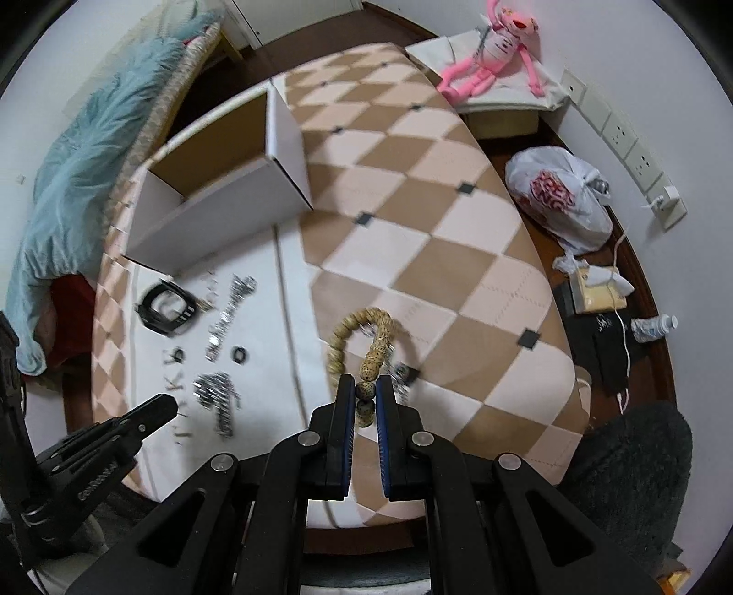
[request] Tell which is farther away: pixel column 391, row 363 or pixel column 380, row 111.
[reply] Pixel column 380, row 111, it's more distant.
[request] camera to pixel column 160, row 484 distance pls
[reply] It's about 8.1 inches away.
[request] Pick the farther one: pixel column 364, row 158 or pixel column 258, row 197.
[reply] Pixel column 364, row 158 is further.
[request] Can you tell how far pixel column 227, row 384 is from the camera?
[reply] I'd estimate 8.3 inches.
[request] If I'm looking through this camera, how far away is pixel column 403, row 203?
[reply] Looks like 8.2 inches.
